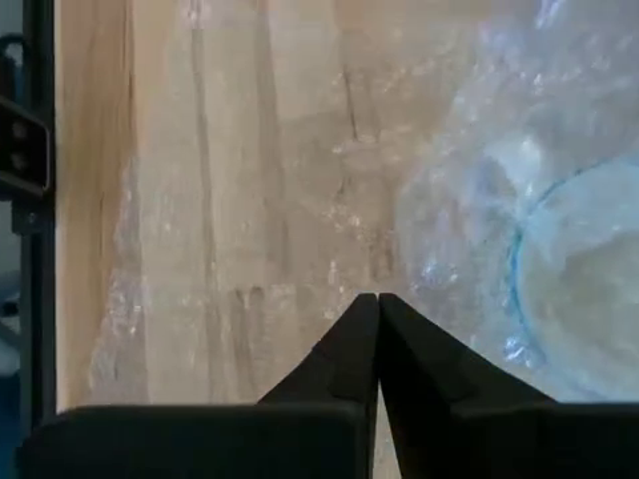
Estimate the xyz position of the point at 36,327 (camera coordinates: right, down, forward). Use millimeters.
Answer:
(-161, 50, 253)

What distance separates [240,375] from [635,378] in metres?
0.220

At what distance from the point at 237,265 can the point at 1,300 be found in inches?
5.58

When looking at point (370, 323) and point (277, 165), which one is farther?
point (277, 165)

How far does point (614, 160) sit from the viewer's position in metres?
0.251

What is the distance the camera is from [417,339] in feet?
0.254

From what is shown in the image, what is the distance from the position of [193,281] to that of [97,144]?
4.15 inches

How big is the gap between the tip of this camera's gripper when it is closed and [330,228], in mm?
148

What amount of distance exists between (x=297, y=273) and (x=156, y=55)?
167mm

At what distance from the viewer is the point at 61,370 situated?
9.73 inches

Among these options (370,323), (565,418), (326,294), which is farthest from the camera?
(326,294)

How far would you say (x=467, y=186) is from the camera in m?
0.253

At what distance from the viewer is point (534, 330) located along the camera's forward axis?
0.237 m

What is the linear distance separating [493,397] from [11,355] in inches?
11.39

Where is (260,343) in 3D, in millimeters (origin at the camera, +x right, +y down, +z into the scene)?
(-33, 58, 244)

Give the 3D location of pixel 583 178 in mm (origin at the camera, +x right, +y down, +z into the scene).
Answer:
(159, -36, 250)

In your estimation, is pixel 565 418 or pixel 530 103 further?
pixel 530 103

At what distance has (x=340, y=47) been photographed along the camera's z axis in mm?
274

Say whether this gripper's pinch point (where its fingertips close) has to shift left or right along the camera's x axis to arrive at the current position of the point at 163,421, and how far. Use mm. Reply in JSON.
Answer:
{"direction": "left", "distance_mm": 29}

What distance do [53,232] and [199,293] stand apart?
9.6cm

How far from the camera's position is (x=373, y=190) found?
0.256 metres

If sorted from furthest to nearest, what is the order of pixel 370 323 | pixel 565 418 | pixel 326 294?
pixel 326 294
pixel 370 323
pixel 565 418

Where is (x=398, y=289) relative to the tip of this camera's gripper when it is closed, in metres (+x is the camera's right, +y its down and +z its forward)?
(0.029, 0.009, 0.137)

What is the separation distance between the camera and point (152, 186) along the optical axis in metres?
0.264

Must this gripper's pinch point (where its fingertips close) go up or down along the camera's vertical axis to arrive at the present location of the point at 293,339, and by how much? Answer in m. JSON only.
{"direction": "down", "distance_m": 0.037}

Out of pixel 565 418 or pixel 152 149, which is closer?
pixel 565 418

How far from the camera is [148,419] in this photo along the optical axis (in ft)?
0.113
